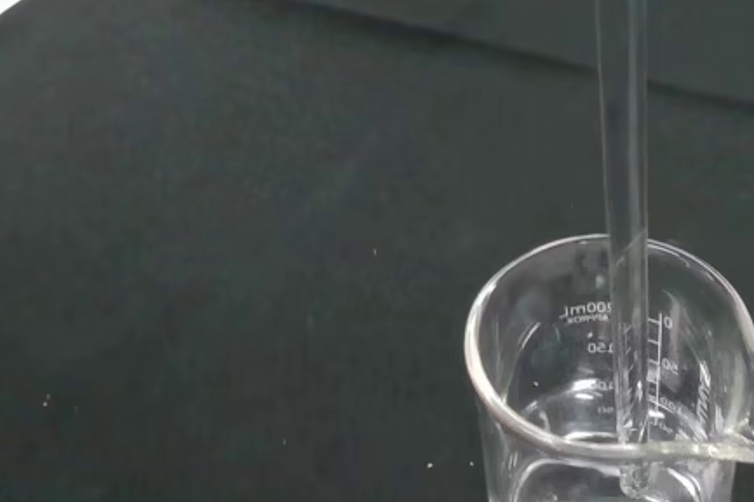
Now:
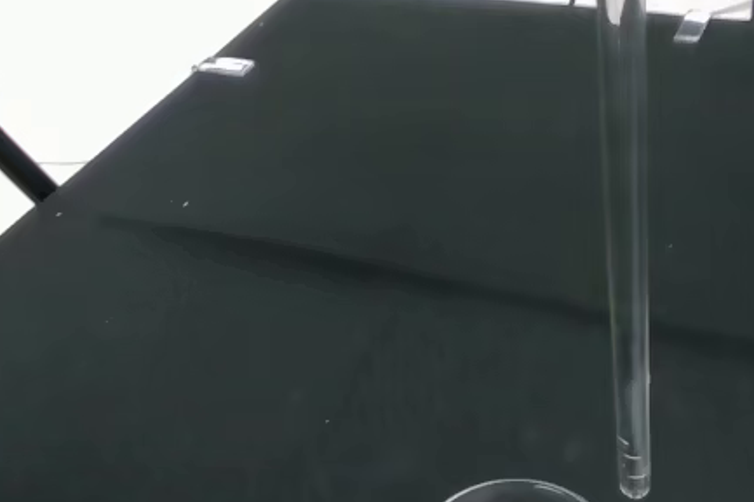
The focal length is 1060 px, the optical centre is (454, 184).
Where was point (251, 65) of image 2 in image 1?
out of view
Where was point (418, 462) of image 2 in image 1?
[487, 247]
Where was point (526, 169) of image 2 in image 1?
out of view
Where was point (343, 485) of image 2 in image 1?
[399, 265]
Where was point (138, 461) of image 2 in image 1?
[168, 225]
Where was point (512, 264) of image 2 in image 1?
[609, 46]
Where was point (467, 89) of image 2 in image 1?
out of view
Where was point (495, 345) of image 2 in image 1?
[583, 131]
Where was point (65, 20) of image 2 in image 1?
out of view
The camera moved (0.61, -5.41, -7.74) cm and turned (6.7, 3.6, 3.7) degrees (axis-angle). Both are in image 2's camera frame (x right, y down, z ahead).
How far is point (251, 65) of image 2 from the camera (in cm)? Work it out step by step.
Same point in image 1: out of view, so can't triangulate
Depth ≈ 81.2 cm
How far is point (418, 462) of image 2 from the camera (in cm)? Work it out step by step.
Same point in image 1: (487, 247)
Lens distortion: small
Corrected for the turn = (487, 247) rotated by (-6.7, -3.6, -3.7) degrees = (428, 373)
Shift in y = 373 - 462 = -89 px
Pixels from centre = 373 - 184 = 189 px
Depth = (focal length * move down - pixels from centre * move ahead) / shift = (1060 * (-5.41) - 189 * (-7.74)) / (-89) = (-5734.6 - (-1462.86)) / (-89) = -4271.74 / (-89) = 48.0 cm
